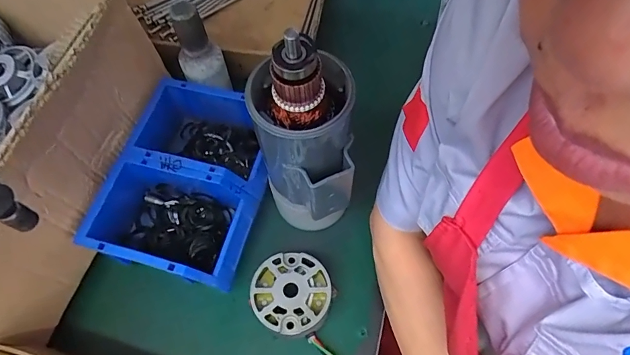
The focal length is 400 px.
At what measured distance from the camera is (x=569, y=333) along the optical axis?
0.209 metres

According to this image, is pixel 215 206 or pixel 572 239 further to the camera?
pixel 215 206

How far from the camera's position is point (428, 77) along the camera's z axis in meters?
0.294

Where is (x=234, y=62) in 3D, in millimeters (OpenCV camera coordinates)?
(-107, -152, 534)

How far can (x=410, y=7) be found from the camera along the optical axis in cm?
63.6

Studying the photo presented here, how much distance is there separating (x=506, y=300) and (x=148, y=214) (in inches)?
14.98

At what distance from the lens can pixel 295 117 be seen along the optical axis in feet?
0.989

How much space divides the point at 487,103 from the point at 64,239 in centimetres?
39.2

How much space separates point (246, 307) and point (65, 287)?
18.6 cm

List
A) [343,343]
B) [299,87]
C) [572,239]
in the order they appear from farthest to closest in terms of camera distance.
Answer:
[343,343] > [299,87] > [572,239]

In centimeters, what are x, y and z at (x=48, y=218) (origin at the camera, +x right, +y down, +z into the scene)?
(-24.8, 3.9, 37.5)

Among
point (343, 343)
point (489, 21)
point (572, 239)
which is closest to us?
point (572, 239)

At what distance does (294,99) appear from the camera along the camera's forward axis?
0.924 feet

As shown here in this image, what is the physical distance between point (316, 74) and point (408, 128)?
0.107 metres

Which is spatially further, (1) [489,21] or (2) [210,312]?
(2) [210,312]

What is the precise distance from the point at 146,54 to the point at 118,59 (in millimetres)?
42

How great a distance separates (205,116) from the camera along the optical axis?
1.681ft

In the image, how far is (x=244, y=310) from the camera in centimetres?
42.6

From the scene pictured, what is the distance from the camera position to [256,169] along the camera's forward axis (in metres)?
0.457

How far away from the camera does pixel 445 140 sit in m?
0.279

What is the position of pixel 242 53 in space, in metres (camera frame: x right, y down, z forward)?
(-0.097, -0.164, 0.533)

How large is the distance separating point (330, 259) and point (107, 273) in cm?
24.4

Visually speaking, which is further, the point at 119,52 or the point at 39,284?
the point at 119,52
